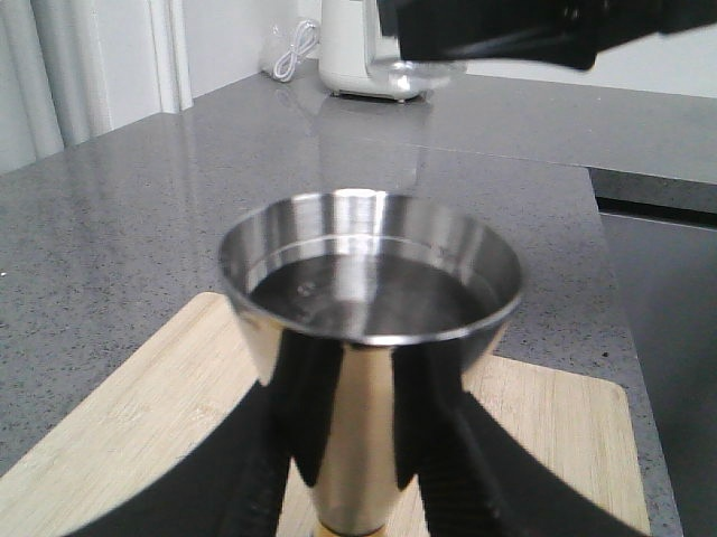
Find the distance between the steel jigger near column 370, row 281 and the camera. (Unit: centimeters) I'd estimate 10.4 centimeters.
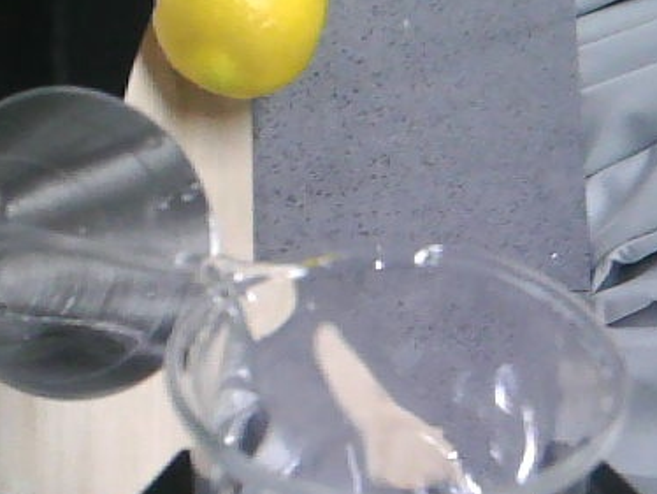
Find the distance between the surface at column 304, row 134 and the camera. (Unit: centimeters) I'd estimate 42.9 centimeters.
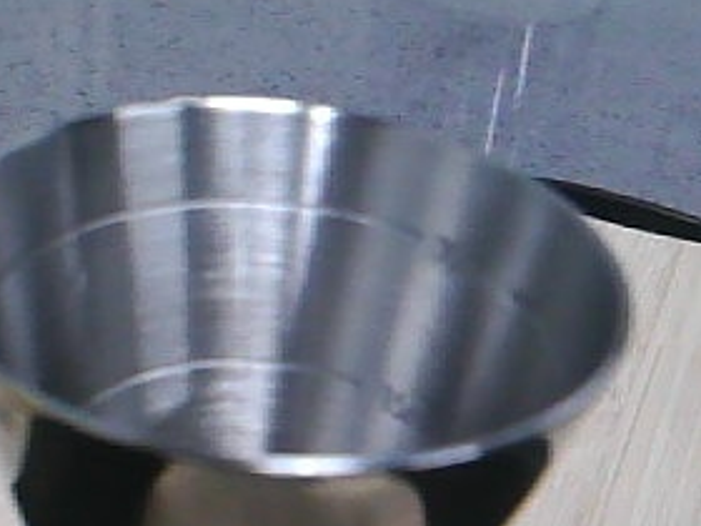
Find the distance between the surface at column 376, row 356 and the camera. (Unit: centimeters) I'd estimate 10.4 centimeters.
